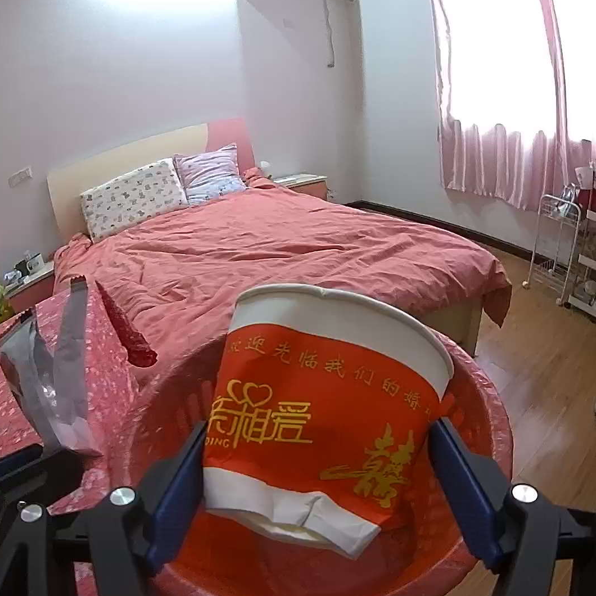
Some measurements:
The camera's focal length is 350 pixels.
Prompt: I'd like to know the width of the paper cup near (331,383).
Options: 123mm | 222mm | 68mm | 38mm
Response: 68mm

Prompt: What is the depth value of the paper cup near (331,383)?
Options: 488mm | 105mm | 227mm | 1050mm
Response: 105mm

